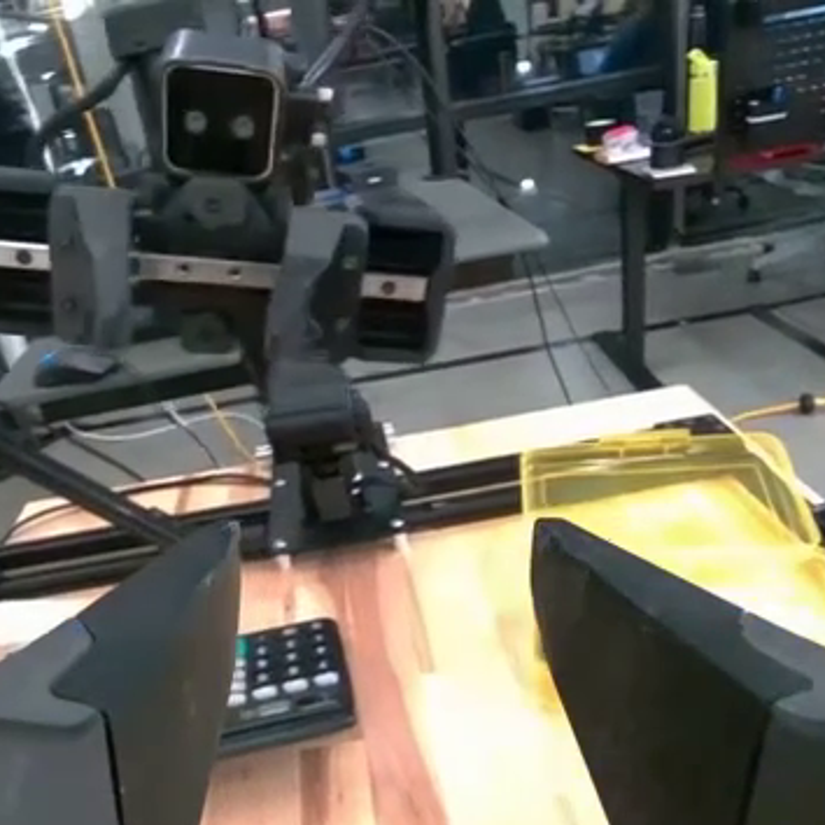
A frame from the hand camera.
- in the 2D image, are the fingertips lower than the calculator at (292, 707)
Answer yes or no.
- no
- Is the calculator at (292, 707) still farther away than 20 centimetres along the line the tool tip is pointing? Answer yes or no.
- yes
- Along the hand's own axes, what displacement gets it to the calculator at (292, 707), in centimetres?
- 3.2 centimetres left / 29.5 centimetres down / 30.1 centimetres forward
